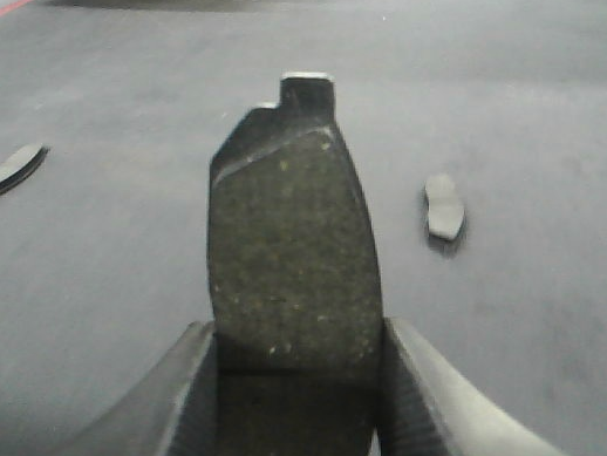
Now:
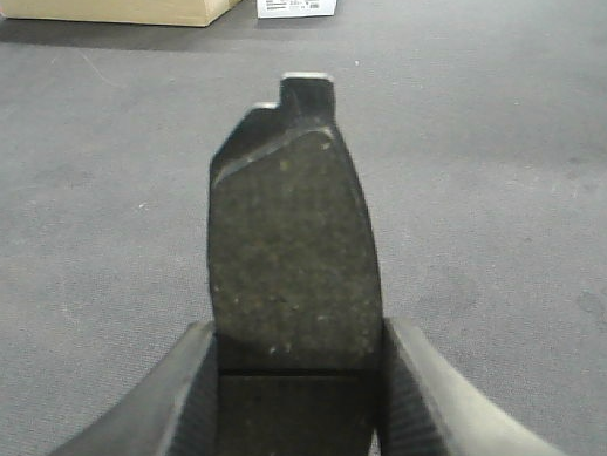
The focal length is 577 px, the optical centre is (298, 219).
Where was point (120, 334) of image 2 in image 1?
hidden
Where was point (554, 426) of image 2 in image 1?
[539, 224]
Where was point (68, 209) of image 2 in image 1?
[166, 117]
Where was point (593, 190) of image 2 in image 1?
[575, 98]
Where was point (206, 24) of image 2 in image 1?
out of view
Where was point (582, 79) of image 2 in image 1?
[571, 27]
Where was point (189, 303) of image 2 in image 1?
hidden
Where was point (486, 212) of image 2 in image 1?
[493, 113]
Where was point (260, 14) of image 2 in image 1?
out of view
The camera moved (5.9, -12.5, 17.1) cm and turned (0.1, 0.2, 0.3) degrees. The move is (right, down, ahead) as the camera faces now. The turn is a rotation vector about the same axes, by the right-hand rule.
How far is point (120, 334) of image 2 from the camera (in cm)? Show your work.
In image 1: hidden, so can't triangulate
Depth by eye ≈ 45.7 cm
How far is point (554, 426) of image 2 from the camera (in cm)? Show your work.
In image 1: (539, 224)
Lens distortion: small
Corrected for the turn = (539, 224) rotated by (-0.1, -0.2, -0.3) degrees = (537, 224)
Shift in y = 224 - 426 = -202 px
Pixels from centre = 224 - 219 = 5 px
Depth = (focal length * move down - pixels from centre * move ahead) / shift = (577 * (-12.5) - 5 * 17.1) / (-202) = (-7212.5 - 85.5) / (-202) = -7298 / (-202) = 36.1 cm
